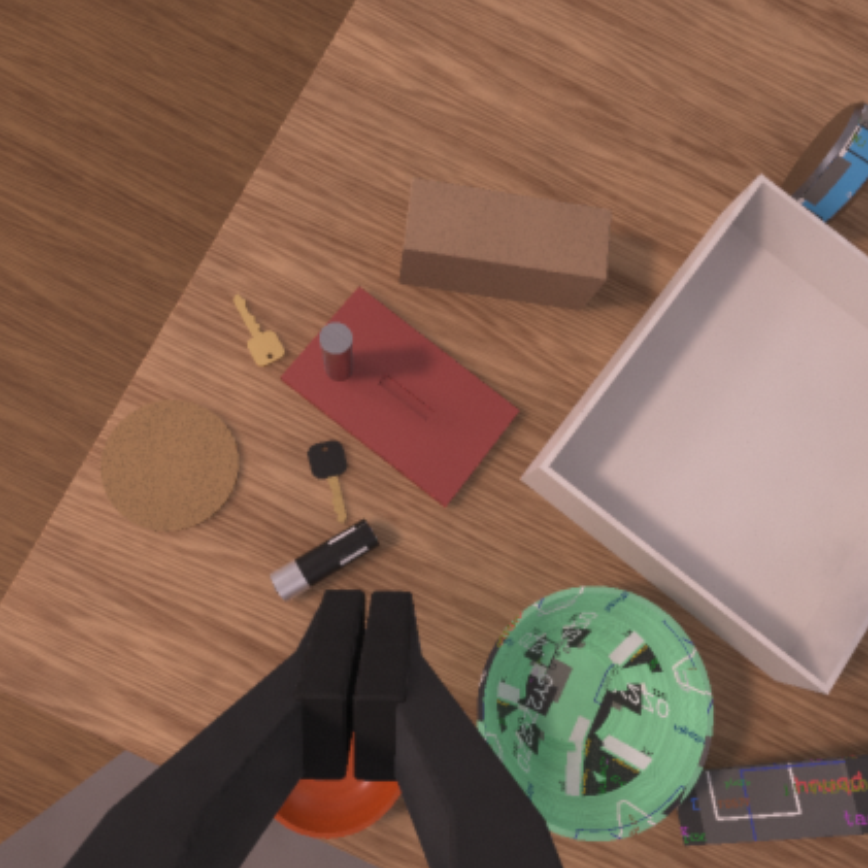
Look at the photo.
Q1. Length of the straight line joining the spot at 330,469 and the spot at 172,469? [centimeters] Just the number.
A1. 10.3

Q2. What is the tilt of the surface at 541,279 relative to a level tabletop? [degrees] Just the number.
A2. 89

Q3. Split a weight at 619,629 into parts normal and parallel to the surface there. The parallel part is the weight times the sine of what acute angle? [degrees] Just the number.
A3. 54

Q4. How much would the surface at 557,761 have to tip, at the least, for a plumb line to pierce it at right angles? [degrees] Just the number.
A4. 51

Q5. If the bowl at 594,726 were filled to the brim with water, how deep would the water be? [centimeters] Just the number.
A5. 5.7

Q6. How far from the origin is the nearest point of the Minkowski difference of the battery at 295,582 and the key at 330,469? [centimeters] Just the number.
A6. 0.7

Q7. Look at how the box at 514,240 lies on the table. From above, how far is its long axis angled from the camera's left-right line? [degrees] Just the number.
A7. 6

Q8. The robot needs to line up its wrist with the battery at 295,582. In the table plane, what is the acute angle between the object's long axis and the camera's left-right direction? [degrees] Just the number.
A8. 31

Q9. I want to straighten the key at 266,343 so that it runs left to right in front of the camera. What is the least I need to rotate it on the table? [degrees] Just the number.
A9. 61

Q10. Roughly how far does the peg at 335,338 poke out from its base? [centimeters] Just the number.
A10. 6.3

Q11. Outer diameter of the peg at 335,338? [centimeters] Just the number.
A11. 1.9

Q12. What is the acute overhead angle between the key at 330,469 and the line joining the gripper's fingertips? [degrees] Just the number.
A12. 74

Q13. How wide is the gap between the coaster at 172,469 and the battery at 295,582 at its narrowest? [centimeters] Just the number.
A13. 5.5

